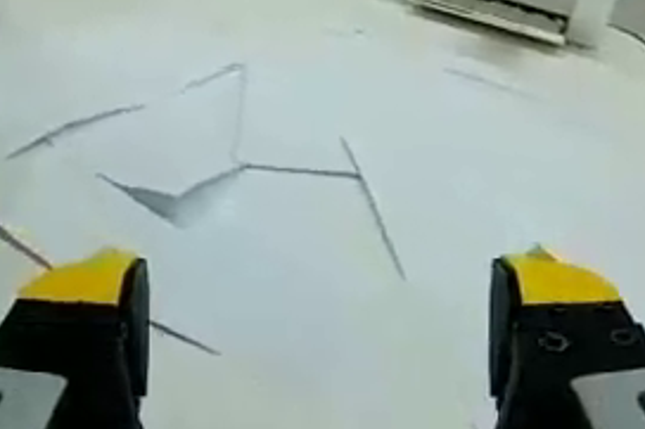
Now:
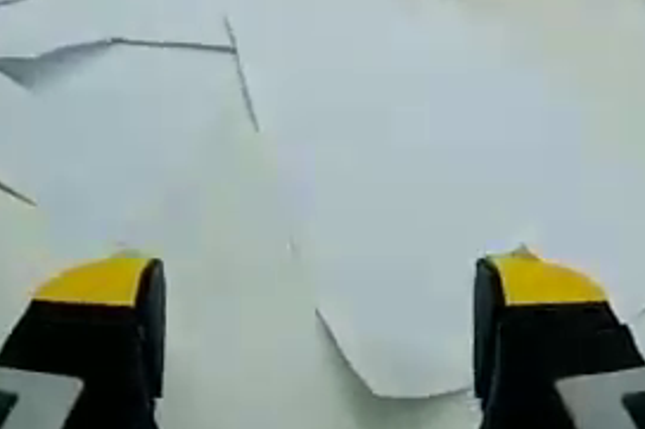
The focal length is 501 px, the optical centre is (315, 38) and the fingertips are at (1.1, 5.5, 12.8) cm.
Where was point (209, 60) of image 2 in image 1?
[334, 186]
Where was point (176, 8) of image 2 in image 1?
[289, 124]
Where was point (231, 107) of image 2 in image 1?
[366, 236]
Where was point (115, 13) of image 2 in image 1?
[230, 129]
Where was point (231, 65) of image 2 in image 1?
[359, 193]
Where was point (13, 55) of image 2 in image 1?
[143, 182]
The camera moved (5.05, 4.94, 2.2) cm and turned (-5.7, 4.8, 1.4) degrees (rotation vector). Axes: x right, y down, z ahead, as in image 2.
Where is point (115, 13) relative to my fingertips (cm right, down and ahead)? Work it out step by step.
Same point in image 1: (230, 129)
Lens distortion: too large to triangulate
Estimated depth ≈ 32.8 cm
Right of the camera ≈ -13.9 cm
Down from the camera ≈ -1.8 cm
From the fingertips = (right, down, depth) - fingertips = (-13.9, -1.8, 32.8) - (1.1, 5.5, 12.8) = (-15.0, -7.3, 20.0) cm
Between the fingers? no
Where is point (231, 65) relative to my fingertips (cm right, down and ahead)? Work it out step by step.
Same point in image 1: (359, 193)
Lens distortion: small
Corrected for the turn = (359, 193) rotated by (5.7, -4.8, -1.4) degrees = (319, 139)
Parallax in x = 319 - 231 = 88 px
Pixels from centre = 319 - 315 = 4 px
Depth = (focal length * move right - pixels from centre * move ahead) / parallax = (501 * 5.05 - 4 * 2.2) / 88 = (2530.05 - 8.8) / 88 = 2521.25 / 88 = 28.7 cm
Right of the camera = (x - centre x) * depth / focal length = (231 - 315) * 28.7 / 501 = -4.8 cm
Down from the camera = (y - centre y) * depth / focal length = (65 - 38) * 28.7 / 501 = 1.5 cm
From the fingertips = (right, down, depth) - fingertips = (-4.8, 1.5, 28.7) - (1.1, 5.5, 12.8) = (-5.9, -4.0, 15.9) cm
Between the fingers? no
